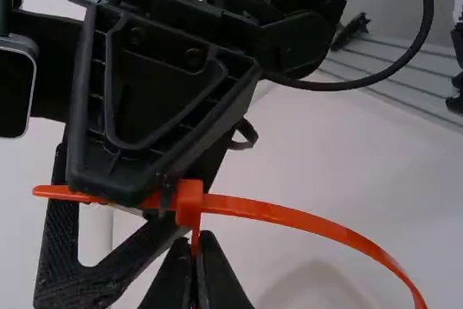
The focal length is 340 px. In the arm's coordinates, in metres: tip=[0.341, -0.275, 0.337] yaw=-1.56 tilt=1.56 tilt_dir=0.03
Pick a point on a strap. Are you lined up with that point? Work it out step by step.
Strap: pixel (190, 202)
Going straight down, the gripper lands: below the image
Gap right in the image ≈ 0.011 m
Gap up in the image ≈ -0.002 m
Image right, in the arm's axes = (cos(yaw), sin(yaw)) = (cos(-1.56), sin(-1.56)) = (0.011, -1.000)
Image up, in the arm's axes = (-sin(yaw), cos(yaw)) = (1.000, 0.011)
Move = gap right * image right + gap up * image up = 0.011 * (0.011, -1.000) + (-0.002) * (1.000, 0.011) = (-0.002, -0.011) m
Target = tip + move = (0.341, -0.275) + (-0.002, -0.011) = (0.339, -0.286) m
Length of the move = sqrt((-0.002)^2 + (-0.011)^2) = 0.011 m
Lined up (within 0.02 m)? 0.011 < 0.02, so yes
